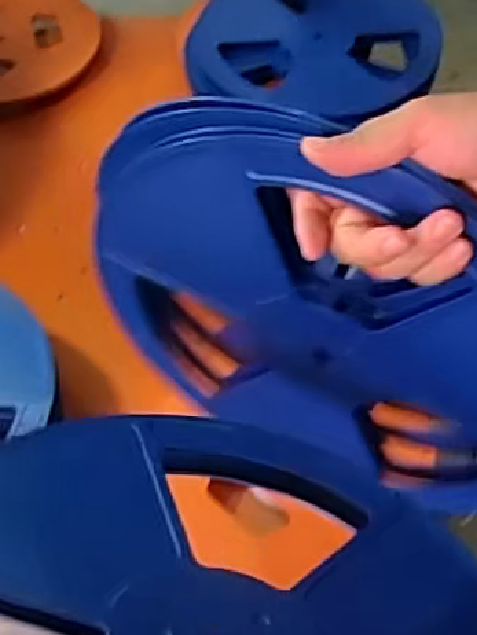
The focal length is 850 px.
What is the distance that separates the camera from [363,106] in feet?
3.39

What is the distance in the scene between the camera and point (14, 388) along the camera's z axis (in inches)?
30.89

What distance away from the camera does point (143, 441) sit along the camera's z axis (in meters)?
0.47

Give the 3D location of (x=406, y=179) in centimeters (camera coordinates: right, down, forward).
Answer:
(8.0, -6.5, 40.1)

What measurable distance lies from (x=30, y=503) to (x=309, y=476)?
6.30 inches

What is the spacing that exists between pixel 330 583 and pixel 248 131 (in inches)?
9.00

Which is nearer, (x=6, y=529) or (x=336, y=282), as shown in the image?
(x=6, y=529)

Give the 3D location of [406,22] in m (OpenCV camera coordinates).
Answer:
(0.212, -0.371, 1.077)

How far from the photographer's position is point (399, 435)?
0.63 meters

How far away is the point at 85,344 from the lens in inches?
37.50

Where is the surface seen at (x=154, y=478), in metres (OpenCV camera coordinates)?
(-0.044, 0.086, 0.451)

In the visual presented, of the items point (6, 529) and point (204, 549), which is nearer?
point (6, 529)

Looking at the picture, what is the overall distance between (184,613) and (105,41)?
94.2cm

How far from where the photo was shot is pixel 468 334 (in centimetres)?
45.6

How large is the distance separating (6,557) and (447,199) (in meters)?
0.26

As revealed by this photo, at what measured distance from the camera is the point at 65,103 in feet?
3.78

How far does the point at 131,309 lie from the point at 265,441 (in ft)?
0.53

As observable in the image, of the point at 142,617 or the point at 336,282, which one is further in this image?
the point at 336,282

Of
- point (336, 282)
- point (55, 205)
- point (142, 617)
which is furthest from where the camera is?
point (55, 205)

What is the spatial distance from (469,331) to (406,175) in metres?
0.10

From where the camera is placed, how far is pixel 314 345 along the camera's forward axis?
20.71 inches

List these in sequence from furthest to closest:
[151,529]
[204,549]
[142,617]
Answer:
[204,549], [151,529], [142,617]

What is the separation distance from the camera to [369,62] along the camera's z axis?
3.554 ft
